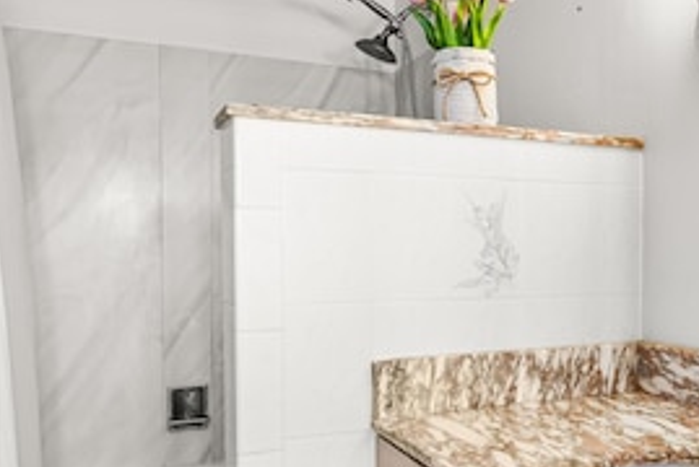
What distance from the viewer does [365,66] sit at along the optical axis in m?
2.88

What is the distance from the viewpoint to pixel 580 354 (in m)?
1.37

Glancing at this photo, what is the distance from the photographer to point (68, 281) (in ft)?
8.61

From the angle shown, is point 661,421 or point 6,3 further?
point 6,3

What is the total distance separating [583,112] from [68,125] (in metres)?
1.82

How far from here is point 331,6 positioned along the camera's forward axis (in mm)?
2829

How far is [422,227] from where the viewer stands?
4.27 feet

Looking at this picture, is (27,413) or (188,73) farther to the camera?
(188,73)

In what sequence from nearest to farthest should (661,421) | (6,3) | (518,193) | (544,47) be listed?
(661,421) → (518,193) → (544,47) → (6,3)

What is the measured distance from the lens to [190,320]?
2.71 m

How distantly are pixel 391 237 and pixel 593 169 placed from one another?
19.1 inches

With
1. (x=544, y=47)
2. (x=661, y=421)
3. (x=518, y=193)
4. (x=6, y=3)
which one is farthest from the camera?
(x=6, y=3)

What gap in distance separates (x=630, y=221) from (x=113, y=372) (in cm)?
194

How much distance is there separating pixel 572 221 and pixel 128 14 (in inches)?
76.0

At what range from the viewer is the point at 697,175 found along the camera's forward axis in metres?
1.28

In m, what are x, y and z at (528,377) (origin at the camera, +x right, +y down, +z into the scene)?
(0.37, 0.29, 1.33)

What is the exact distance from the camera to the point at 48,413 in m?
2.56

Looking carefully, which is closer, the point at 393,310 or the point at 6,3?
the point at 393,310

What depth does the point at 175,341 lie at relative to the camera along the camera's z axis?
269 cm

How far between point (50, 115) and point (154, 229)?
0.51 m

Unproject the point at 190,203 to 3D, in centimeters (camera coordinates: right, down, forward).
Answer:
(-56, -11, 273)

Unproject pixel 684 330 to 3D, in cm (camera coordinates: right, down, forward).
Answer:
(69, 20, 130)

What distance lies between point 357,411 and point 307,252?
302mm
